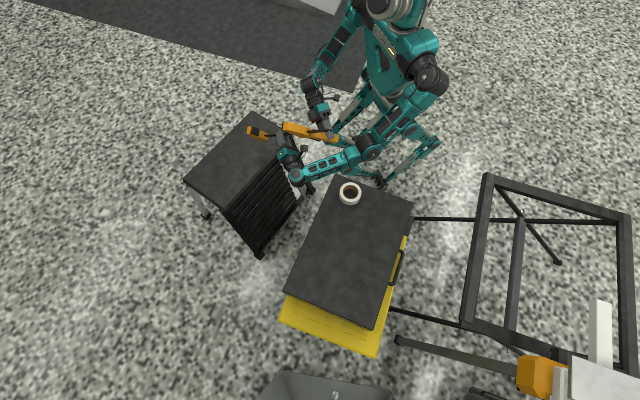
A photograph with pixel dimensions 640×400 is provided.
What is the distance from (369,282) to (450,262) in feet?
2.422

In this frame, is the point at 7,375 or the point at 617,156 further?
the point at 617,156

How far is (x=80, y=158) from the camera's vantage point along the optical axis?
2035 millimetres

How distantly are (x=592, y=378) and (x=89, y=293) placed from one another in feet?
7.089

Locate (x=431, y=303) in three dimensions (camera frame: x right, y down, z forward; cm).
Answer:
(61.4, 57.0, 169.2)

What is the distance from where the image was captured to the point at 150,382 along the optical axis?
1532mm

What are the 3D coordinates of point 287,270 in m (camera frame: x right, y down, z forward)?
(-0.186, 0.403, 1.756)

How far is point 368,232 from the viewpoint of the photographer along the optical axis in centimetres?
137.5

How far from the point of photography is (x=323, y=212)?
4.631 ft

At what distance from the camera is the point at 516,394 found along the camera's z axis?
152.5cm

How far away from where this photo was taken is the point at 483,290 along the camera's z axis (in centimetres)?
172.2

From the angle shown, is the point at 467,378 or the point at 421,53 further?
the point at 467,378

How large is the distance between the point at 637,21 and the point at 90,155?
14.530 feet

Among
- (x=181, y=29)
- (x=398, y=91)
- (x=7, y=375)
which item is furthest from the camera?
(x=181, y=29)

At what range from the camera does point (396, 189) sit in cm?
196.5

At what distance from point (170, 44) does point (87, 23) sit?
2.513 feet

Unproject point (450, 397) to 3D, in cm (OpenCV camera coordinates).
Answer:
(64.5, 97.6, 151.8)

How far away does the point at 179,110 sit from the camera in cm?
219.8

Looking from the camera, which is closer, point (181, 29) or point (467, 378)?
point (467, 378)

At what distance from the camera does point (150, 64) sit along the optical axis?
236.9 cm

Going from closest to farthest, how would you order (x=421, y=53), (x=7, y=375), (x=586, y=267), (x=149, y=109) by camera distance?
(x=421, y=53) < (x=7, y=375) < (x=586, y=267) < (x=149, y=109)

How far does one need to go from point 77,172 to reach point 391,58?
6.773ft

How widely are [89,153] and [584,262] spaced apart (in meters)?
3.162
